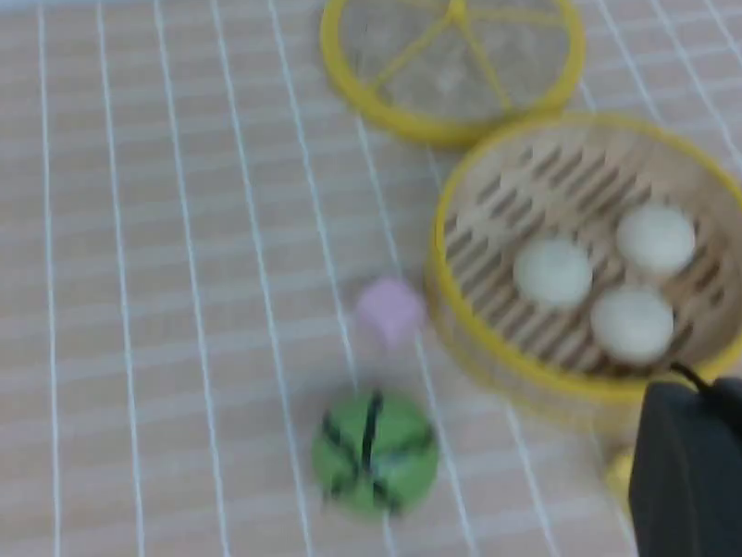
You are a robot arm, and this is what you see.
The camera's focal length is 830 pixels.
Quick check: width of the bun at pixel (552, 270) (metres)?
0.05
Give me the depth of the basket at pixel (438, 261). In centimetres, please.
53
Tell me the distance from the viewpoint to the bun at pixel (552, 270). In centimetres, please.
54
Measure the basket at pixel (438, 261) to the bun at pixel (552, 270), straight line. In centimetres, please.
8
